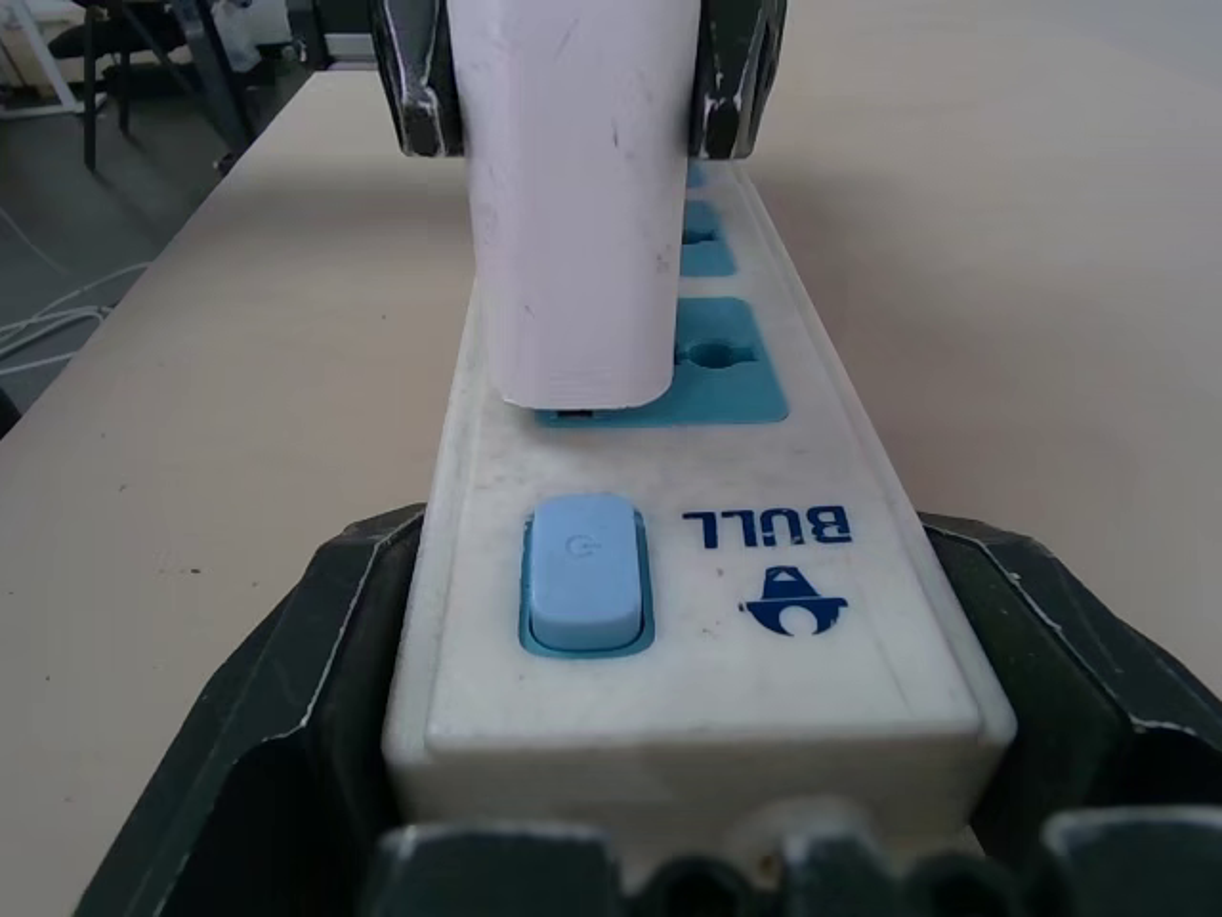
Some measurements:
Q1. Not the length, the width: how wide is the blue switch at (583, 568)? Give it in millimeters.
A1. 12

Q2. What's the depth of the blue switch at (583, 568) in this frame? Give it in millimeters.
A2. 70

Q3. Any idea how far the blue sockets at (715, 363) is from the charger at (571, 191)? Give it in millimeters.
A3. 41

